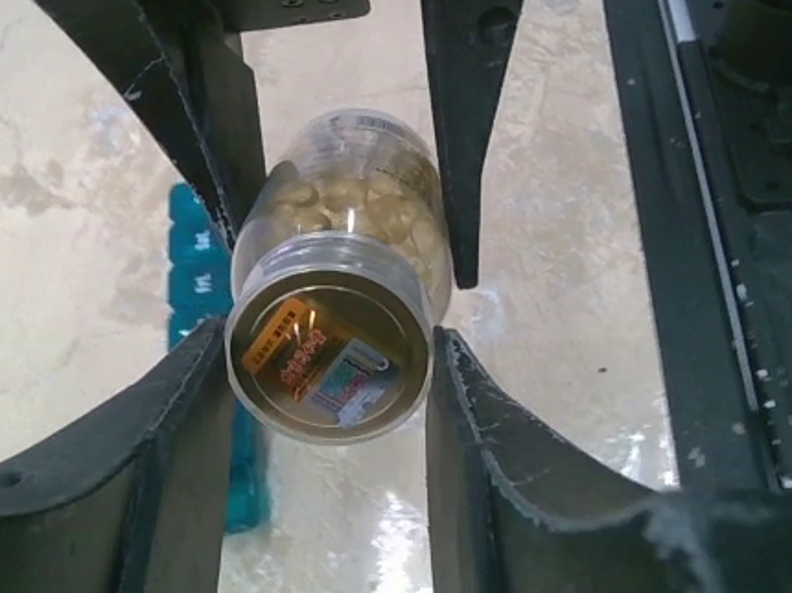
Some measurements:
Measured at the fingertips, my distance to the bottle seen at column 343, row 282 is 2.5 centimetres.
